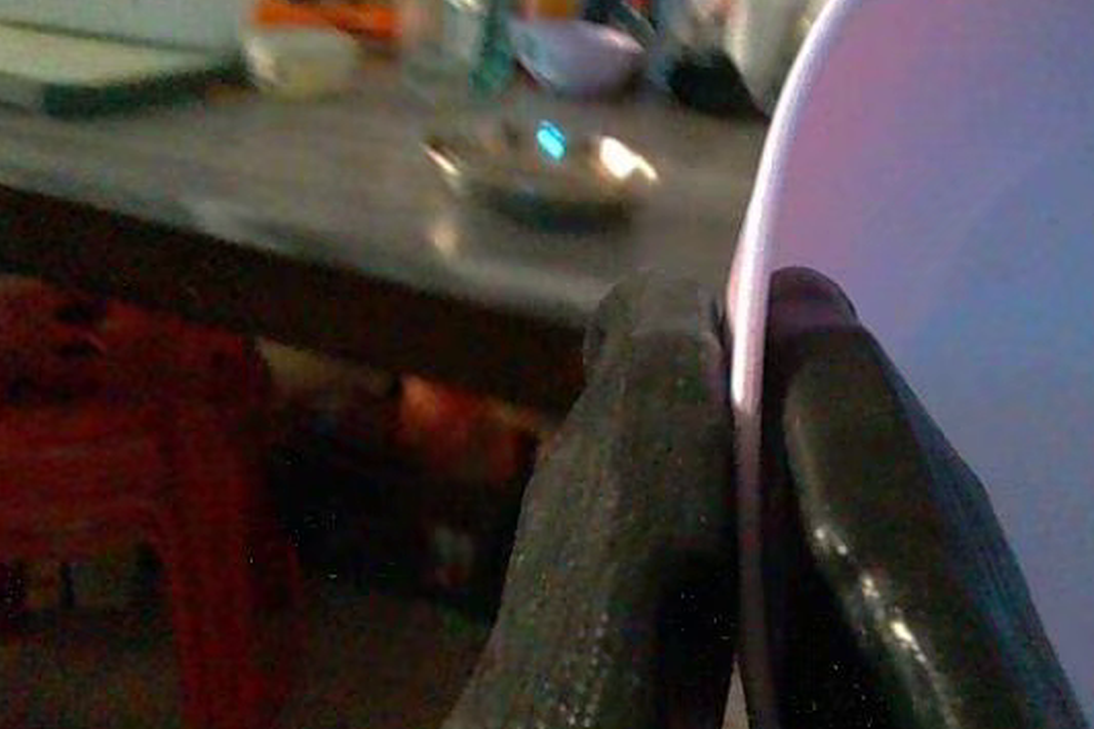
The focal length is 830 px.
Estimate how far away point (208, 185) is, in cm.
47.1
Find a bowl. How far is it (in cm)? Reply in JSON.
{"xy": [571, 56], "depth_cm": 87.5}
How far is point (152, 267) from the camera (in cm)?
47.6
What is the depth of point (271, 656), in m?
1.00
